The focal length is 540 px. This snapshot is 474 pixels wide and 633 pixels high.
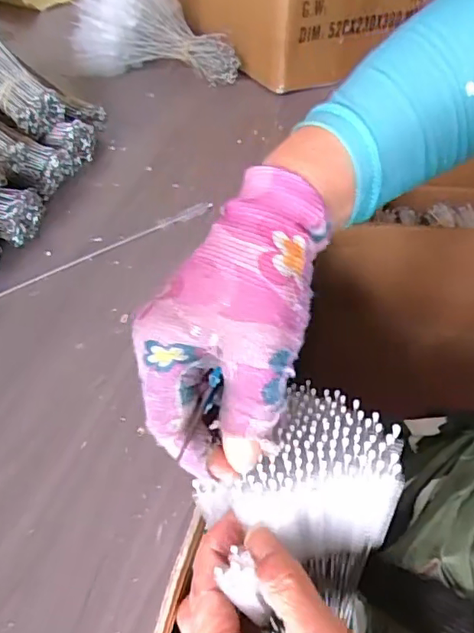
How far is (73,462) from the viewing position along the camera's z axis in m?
0.31

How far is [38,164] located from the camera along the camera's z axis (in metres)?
0.48

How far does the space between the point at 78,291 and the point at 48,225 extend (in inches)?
3.95

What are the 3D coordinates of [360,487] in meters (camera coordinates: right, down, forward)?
(0.058, 0.082, 0.269)

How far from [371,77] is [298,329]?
127mm

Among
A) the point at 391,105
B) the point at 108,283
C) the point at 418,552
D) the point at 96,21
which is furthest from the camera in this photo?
the point at 96,21

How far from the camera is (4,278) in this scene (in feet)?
1.38

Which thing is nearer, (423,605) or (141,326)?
(141,326)

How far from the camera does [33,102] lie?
0.50 metres

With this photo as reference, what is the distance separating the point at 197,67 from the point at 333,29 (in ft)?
0.57

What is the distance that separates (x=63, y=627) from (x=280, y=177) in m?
0.23

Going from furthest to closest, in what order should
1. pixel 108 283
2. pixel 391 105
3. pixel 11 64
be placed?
pixel 11 64 > pixel 108 283 > pixel 391 105

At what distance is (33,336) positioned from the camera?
0.38 metres

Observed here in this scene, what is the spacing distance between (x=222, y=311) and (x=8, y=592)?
17.4cm

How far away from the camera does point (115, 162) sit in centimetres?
56.4

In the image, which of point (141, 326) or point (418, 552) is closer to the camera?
point (141, 326)

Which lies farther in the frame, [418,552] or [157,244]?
[157,244]

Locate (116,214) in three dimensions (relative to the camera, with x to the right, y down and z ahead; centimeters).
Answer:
(-11.1, -9.4, 49.0)

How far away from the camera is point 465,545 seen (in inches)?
11.08

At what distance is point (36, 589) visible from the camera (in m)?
0.26

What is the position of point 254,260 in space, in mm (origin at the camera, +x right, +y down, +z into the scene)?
(7, -24, 231)

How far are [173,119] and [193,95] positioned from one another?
0.245 ft

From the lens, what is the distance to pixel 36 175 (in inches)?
19.26
